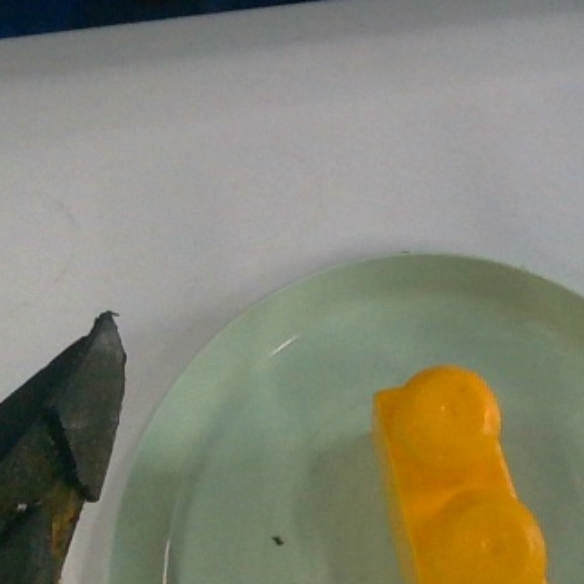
the yellow block near x=463, y=518 fingertip range (meters): 0.085
